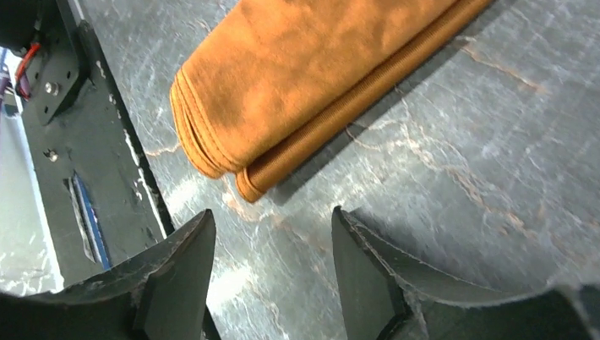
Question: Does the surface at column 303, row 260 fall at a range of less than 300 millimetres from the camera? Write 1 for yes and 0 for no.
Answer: 1

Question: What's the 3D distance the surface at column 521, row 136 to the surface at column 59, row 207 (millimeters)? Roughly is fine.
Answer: Around 298 millimetres.

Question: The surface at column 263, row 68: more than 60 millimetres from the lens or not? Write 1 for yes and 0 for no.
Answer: 1

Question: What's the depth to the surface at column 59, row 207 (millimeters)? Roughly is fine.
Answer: Somewhere near 268 millimetres.

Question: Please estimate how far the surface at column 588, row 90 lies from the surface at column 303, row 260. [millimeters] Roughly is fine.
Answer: Approximately 117 millimetres.

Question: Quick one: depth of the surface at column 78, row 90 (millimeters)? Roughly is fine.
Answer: Around 271 millimetres.

